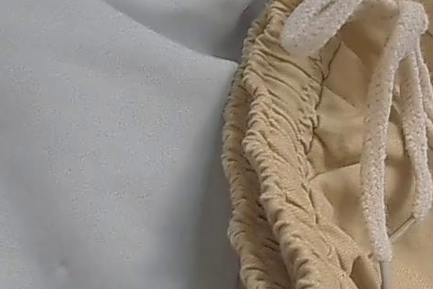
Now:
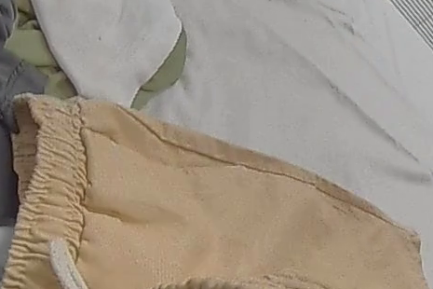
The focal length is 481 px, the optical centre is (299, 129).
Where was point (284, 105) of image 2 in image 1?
out of view
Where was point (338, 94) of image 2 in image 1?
out of view
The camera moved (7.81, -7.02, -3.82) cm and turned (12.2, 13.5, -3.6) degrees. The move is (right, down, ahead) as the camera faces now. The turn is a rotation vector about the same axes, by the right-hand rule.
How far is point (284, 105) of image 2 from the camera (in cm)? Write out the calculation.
In image 1: out of view, so can't triangulate
Depth by eye ~ 49.2 cm
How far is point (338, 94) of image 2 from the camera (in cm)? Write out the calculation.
In image 1: out of view, so can't triangulate
Depth by eye ~ 60.2 cm
